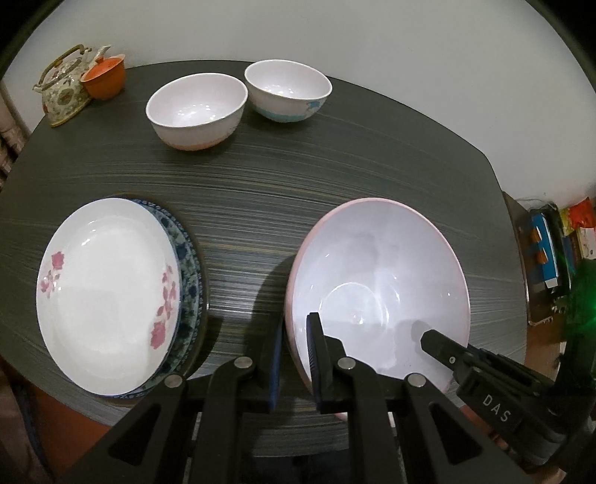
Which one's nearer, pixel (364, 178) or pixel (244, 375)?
pixel (244, 375)

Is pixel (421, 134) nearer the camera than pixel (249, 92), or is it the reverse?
pixel (249, 92)

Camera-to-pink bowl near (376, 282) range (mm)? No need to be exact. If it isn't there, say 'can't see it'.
185

